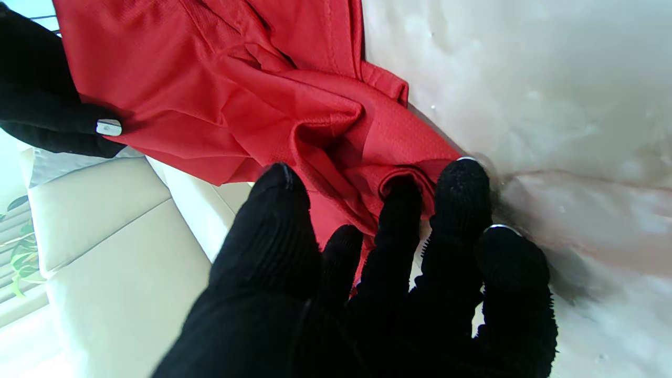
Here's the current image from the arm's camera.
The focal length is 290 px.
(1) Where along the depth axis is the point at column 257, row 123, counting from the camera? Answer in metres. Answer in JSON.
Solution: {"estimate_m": 0.180}
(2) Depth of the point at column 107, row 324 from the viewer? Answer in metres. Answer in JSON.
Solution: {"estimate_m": 0.435}
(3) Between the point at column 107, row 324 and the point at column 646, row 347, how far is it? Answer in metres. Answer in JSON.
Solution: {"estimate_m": 0.591}
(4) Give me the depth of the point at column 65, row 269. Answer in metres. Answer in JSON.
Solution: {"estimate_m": 0.482}
